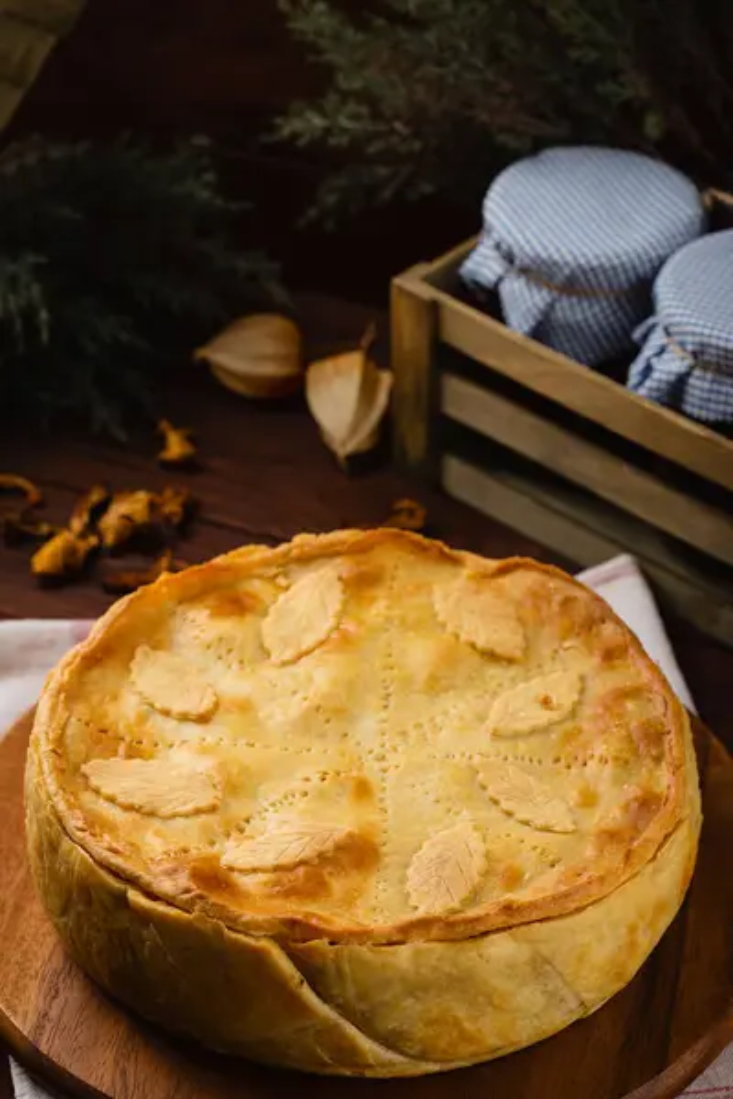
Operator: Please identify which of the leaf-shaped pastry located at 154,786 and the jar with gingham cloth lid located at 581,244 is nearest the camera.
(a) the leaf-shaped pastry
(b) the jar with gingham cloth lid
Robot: (a) the leaf-shaped pastry
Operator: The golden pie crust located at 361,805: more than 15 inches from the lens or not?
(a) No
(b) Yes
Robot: (b) Yes
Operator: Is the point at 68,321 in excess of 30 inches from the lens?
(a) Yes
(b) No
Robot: (a) Yes
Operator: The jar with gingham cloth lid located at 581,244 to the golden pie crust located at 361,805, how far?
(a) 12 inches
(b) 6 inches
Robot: (a) 12 inches
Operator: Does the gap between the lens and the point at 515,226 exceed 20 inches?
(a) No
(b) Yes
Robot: (b) Yes
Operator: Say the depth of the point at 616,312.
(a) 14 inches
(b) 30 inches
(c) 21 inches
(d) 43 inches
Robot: (d) 43 inches
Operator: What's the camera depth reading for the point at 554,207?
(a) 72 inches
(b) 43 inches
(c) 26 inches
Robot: (b) 43 inches
